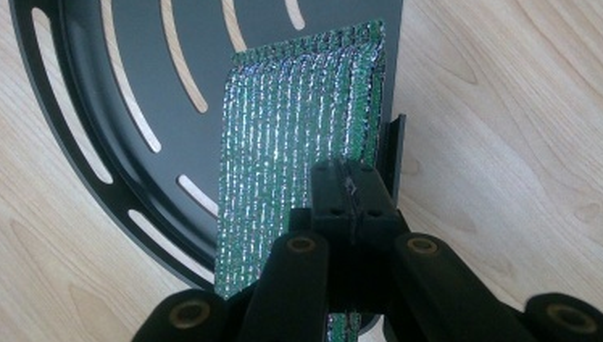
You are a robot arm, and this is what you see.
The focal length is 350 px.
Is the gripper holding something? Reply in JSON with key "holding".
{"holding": "yes"}
For this image, determine the depth of the surface at (65,54).
~0.227 m.
How far from the surface at (74,287) is the tray at (126,78)?
~0.145 m.
So how far away from us is the tray at (126,78) in this picture?
~0.228 m.
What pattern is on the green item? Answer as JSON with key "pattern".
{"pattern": "shiny silvery stripes"}
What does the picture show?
A black gripper holds a shiny green scrubbing cloth or pad against a dark, slotted, curved tray-like object on a light wood-grain surface.
